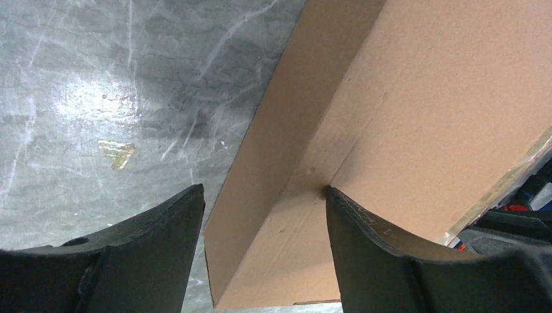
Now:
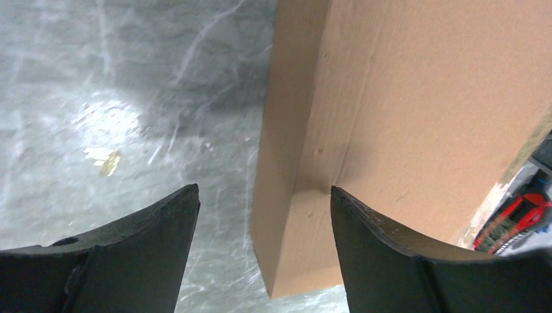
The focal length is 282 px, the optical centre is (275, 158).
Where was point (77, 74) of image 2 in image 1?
[98, 63]
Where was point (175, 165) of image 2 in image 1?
[188, 161]
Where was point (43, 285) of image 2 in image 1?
on the gripper
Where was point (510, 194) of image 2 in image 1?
[495, 204]
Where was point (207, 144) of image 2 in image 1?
[223, 142]
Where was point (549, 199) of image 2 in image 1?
[531, 210]
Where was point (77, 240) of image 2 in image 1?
on the gripper
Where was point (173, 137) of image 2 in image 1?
[189, 134]
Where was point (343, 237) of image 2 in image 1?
on the gripper
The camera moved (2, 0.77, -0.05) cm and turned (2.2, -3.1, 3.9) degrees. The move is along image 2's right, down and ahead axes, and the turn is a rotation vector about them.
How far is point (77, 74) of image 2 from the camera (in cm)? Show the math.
In image 1: (98, 63)
Lens distortion: small
Corrected for the turn = (98, 63) rotated by (-2.2, 3.1, -3.9) degrees = (115, 89)
Parallax in x = 115 - 77 = 38 px
Pixels from centre = 115 - 275 = -160 px
Depth = (focal length * move right - pixels from centre * move ahead) / parallax = (282 * 2 - (-160) * (-0.05)) / 38 = (564 - 8) / 38 = 556 / 38 = 14.6 cm
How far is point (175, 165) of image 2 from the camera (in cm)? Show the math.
In image 1: (188, 161)
Lens distortion: small
Corrected for the turn = (188, 161) rotated by (-2.2, 3.1, -3.9) degrees = (205, 177)
Parallax in x = 205 - 175 = 30 px
Pixels from centre = 205 - 275 = -70 px
Depth = (focal length * move right - pixels from centre * move ahead) / parallax = (282 * 2 - (-70) * (-0.05)) / 30 = (564 - 3.5) / 30 = 560.5 / 30 = 18.7 cm
